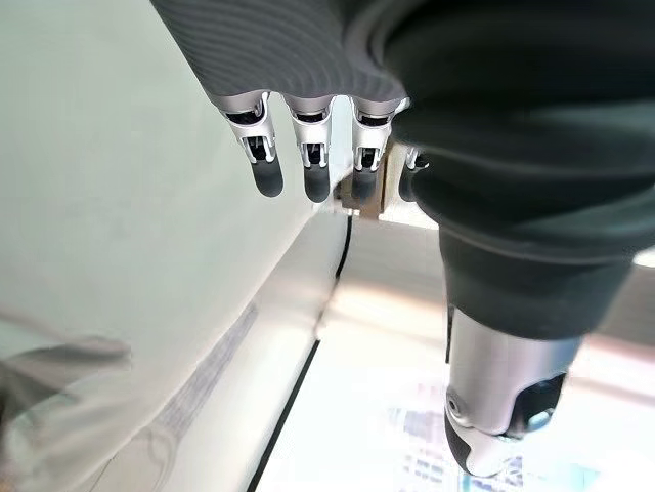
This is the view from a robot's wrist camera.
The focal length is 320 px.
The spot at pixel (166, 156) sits 33 cm from the camera.
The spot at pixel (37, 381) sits 36 cm from the camera.
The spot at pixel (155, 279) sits 36 cm from the camera.
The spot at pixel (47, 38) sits 22 cm from the camera.
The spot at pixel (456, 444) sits 8 cm from the camera.
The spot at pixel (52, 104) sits 23 cm from the camera.
